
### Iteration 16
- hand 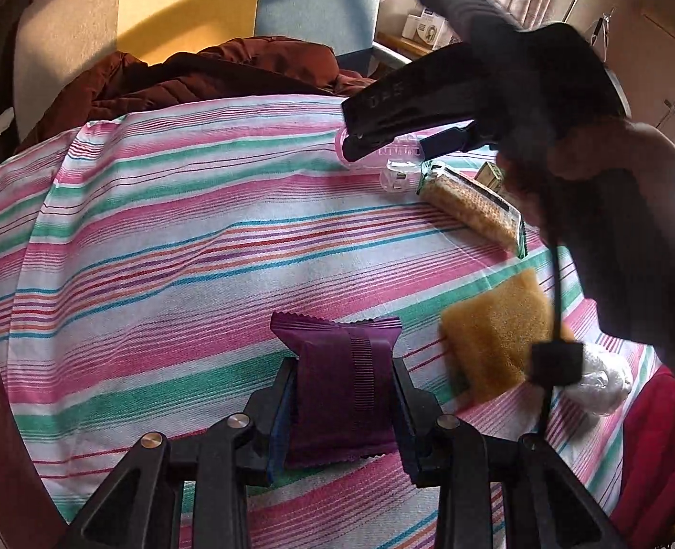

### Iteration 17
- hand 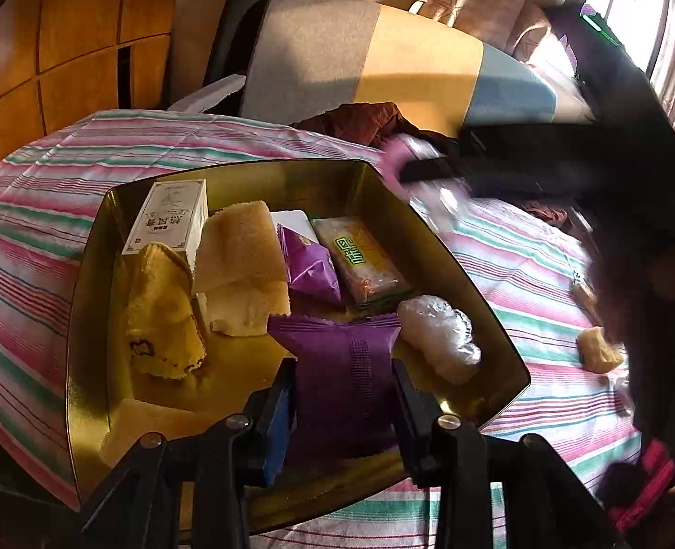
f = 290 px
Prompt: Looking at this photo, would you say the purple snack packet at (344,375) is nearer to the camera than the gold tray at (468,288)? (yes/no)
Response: yes

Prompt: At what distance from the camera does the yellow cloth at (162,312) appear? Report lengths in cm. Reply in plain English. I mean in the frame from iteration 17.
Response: Approximately 14.0 centimeters.

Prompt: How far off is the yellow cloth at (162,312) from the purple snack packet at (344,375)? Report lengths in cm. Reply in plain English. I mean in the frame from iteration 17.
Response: Close to 10.6 centimeters.

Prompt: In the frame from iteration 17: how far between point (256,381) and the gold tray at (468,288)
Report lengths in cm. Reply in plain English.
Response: It's about 16.7 centimeters.

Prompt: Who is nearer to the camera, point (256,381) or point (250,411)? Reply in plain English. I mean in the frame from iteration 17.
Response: Point (250,411) is nearer the lens.

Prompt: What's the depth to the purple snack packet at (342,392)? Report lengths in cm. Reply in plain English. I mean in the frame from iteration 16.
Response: Looks like 10.0 centimeters.

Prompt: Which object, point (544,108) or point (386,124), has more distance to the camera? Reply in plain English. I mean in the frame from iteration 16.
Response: My answer is point (386,124).

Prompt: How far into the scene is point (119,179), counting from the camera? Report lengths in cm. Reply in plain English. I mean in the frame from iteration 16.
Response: Depth: 16.4 centimeters.

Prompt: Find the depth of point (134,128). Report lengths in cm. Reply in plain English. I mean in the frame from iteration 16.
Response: Approximately 20.7 centimeters.

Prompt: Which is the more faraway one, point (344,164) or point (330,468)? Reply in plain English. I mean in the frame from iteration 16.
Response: Point (344,164), I'd say.

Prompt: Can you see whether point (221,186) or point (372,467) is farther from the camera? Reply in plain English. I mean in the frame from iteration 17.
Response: Point (221,186) is the more distant one.

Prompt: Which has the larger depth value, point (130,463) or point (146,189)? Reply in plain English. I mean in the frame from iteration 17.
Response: Point (146,189) is the farther one.

